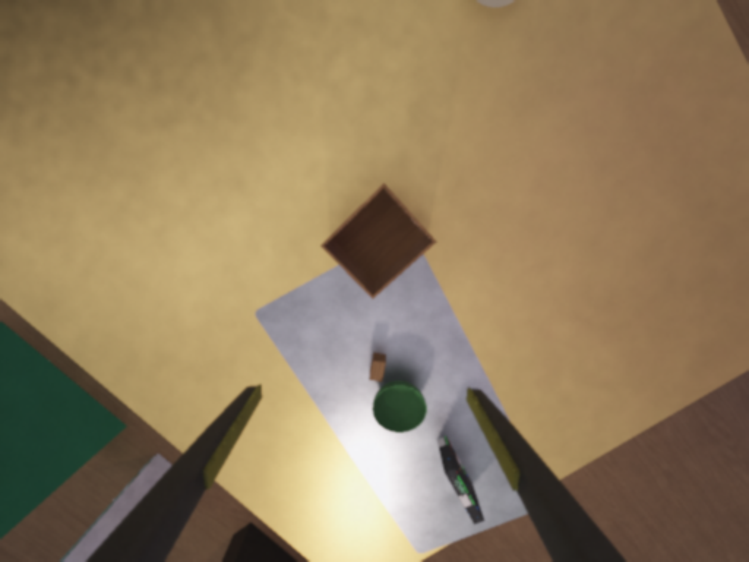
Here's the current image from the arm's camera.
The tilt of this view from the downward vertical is 15°.
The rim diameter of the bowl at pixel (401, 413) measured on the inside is 8.5 cm.
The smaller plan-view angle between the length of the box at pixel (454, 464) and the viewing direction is 33°.
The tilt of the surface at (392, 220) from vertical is 90°.
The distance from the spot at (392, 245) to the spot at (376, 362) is 18.4 cm.
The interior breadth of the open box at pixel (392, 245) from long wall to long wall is 9.0 cm.
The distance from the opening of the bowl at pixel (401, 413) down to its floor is 3.5 cm.
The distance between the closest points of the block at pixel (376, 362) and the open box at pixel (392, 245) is 11.6 cm.
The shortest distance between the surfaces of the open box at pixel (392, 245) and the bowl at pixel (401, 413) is 15.8 cm.
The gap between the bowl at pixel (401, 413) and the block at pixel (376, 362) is 0.7 cm.
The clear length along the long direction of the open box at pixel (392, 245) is 10.3 cm.
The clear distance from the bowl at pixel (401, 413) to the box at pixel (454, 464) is 7.1 cm.
